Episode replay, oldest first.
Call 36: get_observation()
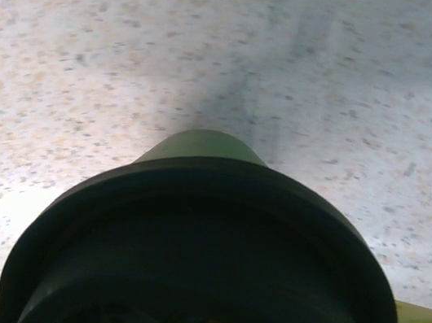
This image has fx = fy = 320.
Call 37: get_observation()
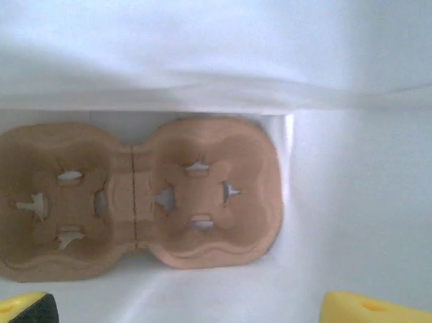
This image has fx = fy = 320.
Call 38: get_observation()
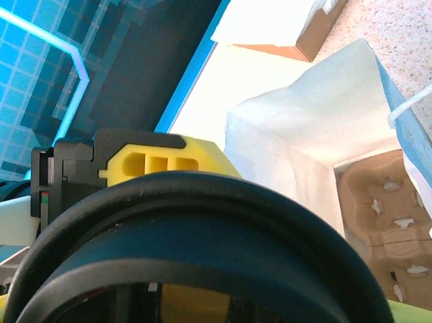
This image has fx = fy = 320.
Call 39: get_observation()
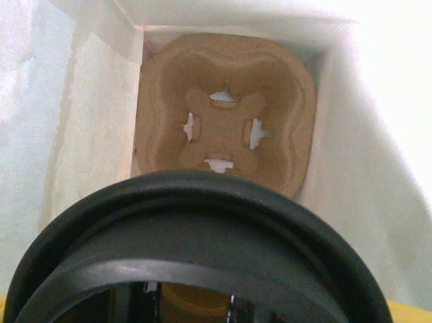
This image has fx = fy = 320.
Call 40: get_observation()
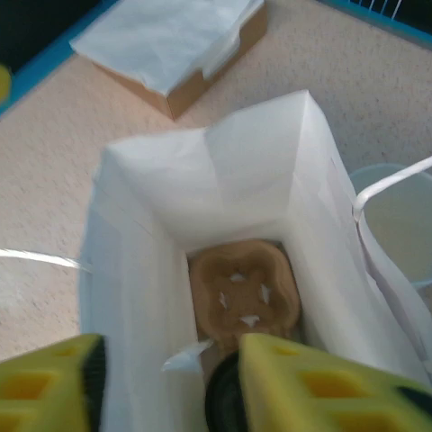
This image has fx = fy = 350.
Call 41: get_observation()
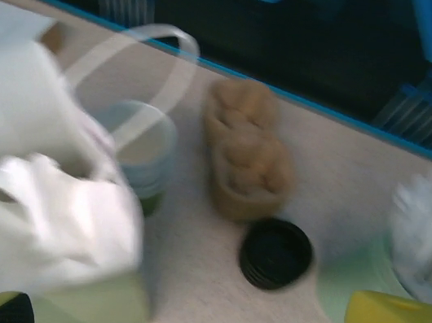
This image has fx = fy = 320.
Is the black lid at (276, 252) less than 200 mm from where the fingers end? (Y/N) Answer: N
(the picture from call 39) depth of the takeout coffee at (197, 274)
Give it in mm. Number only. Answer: 48
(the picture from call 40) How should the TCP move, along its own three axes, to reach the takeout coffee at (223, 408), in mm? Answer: right by 39, then down by 166, then forward by 101
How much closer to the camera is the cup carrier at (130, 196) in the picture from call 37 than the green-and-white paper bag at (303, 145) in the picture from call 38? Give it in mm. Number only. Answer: 109
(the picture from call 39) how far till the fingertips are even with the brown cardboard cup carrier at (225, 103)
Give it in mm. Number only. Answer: 152
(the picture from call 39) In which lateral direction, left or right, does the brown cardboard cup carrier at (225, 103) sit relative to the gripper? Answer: right
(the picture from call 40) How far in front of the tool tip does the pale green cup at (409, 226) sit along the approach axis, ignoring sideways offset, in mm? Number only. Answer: 149
